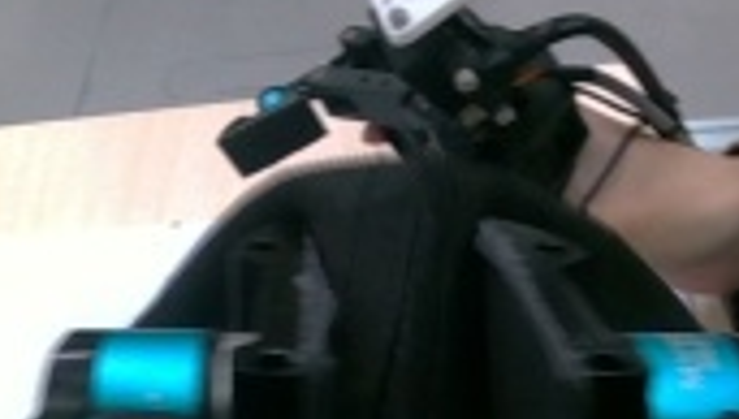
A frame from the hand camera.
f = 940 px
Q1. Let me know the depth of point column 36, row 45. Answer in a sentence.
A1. Its depth is about 170.7 centimetres.

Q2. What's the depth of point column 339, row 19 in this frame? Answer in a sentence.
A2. It's roughly 163.4 centimetres from the lens.

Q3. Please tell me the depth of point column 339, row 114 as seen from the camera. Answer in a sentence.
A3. Point column 339, row 114 sits about 36.5 centimetres away.

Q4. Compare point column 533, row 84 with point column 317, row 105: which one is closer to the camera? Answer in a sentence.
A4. That's point column 533, row 84.

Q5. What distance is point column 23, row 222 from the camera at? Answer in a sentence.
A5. It's 54.5 centimetres away.

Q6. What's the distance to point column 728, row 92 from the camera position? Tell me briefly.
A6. About 142.3 centimetres from the camera.

